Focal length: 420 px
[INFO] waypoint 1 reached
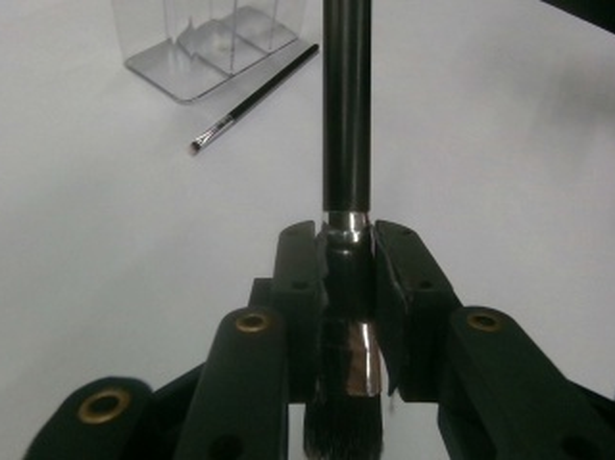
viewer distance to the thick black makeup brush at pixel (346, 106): 0.084 m
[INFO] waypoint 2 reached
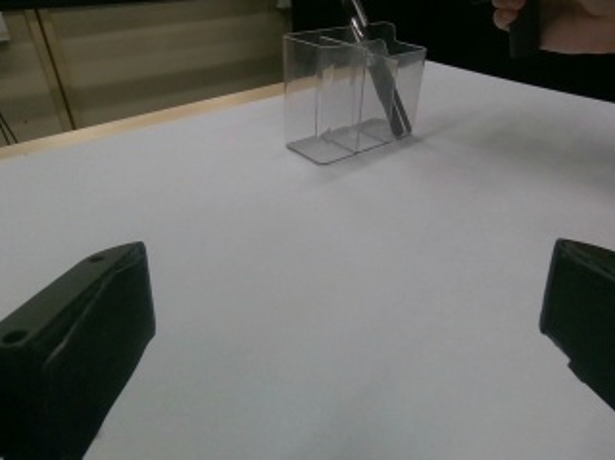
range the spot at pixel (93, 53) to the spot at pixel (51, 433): 1.544 m
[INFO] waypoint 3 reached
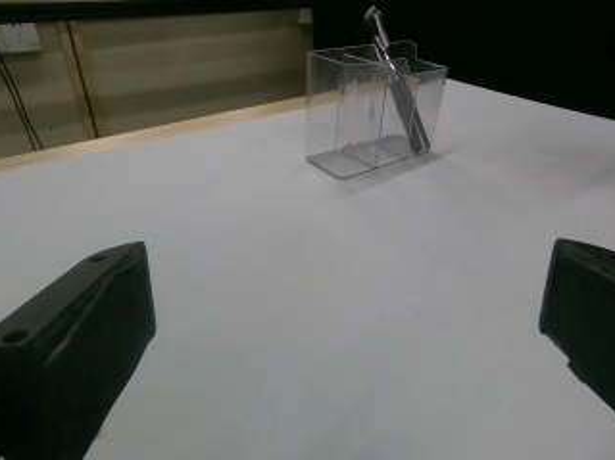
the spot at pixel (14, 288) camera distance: 0.246 m
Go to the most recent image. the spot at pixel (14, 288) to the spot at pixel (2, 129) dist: 1.264 m
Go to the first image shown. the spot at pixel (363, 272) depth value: 0.088 m
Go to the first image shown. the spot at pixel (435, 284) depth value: 0.074 m
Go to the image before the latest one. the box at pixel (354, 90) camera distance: 0.350 m
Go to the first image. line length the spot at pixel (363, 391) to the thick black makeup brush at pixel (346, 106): 0.058 m
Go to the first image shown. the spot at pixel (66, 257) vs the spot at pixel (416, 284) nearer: The spot at pixel (416, 284)
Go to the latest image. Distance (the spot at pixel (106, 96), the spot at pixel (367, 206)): 1.345 m
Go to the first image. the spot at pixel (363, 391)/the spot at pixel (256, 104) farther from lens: The spot at pixel (256, 104)
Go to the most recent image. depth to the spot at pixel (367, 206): 0.340 m
